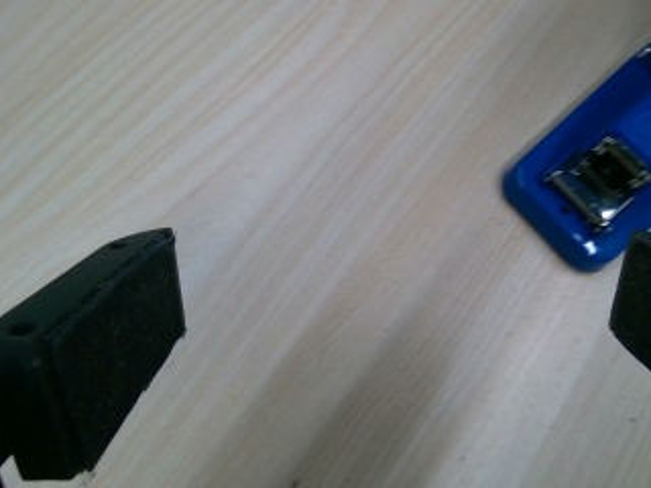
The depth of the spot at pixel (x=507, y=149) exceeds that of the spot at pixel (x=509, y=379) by 2.8 cm.
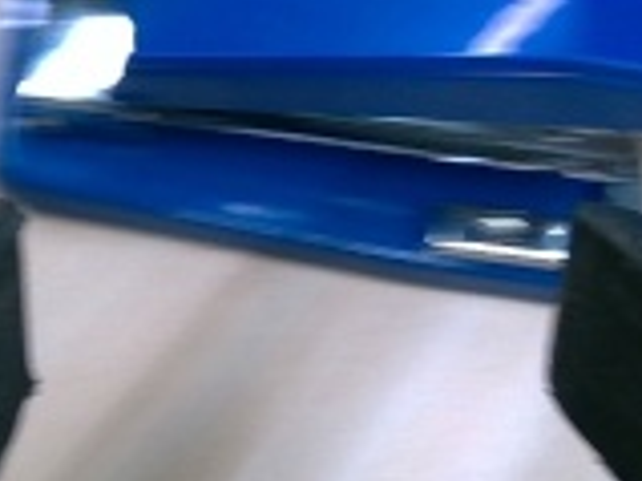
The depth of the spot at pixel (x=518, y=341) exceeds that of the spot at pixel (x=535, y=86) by 4.1 cm.
